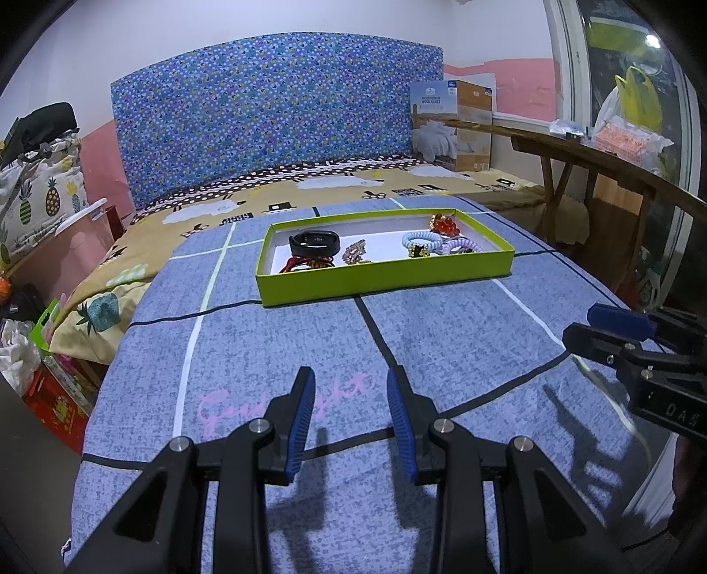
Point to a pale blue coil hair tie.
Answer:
(422, 240)

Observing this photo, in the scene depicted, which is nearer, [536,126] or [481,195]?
[481,195]

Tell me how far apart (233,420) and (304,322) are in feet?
0.345

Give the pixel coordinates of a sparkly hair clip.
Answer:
[353, 252]

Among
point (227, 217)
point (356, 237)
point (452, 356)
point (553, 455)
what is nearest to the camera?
point (553, 455)

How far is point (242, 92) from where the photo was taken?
99.8 centimetres

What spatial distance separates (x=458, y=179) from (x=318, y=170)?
68.9 cm

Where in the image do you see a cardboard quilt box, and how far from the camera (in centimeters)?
(454, 123), 58.9 centimeters

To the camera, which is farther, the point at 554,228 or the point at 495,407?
the point at 554,228

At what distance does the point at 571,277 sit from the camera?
0.271 meters

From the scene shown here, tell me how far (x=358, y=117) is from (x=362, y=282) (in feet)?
4.783

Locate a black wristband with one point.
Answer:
[313, 241]

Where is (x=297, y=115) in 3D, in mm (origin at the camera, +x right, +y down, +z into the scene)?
(-280, -998, 1176)

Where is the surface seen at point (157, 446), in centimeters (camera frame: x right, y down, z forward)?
(-12.9, 9.6, 12.9)

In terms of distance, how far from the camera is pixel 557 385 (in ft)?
0.503

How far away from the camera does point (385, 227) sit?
0.380 m

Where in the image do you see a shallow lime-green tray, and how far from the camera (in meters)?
(380, 282), 0.257 meters

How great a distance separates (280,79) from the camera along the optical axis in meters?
1.023

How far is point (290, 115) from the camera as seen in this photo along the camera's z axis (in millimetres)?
1163

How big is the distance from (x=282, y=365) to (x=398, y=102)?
5.545 feet

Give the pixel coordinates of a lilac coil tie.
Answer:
(461, 245)

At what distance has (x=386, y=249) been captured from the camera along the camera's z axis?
338 mm

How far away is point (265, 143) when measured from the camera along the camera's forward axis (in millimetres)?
1210
